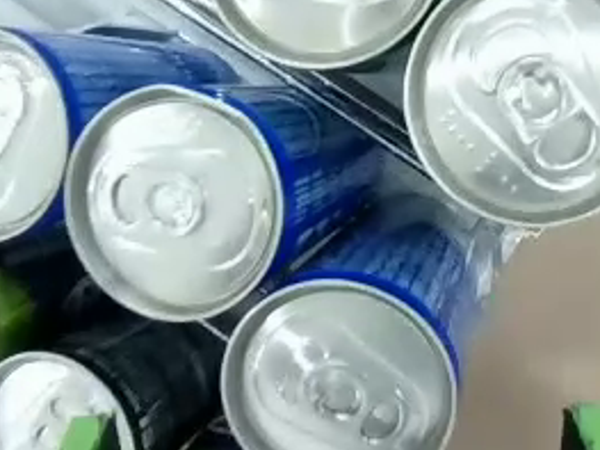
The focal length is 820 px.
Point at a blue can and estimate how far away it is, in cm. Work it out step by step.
Position in the image: (206, 186)
Edge pixels: (140, 91), (282, 273)
Apparent size = √((282 - 140)² + (273 - 91)²) = 231 px
Actual size ≈ 5.1 cm
Depth = focal length · actual size / apparent size = 820 · 5.1 / 231 = 18.1 cm
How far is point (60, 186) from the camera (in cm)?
18.4
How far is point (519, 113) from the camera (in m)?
0.158
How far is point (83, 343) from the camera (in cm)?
22.0
